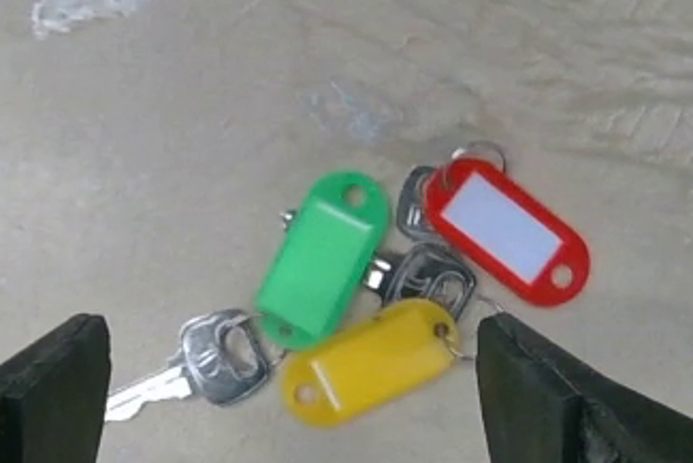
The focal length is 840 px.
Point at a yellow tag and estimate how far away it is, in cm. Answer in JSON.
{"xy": [391, 355], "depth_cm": 21.7}
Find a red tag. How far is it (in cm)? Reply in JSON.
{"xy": [519, 242], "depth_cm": 21.6}
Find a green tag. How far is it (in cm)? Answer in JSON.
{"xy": [333, 237], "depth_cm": 21.7}
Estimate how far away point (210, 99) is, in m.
0.221
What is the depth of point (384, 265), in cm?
21.9
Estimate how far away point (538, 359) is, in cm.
11.9
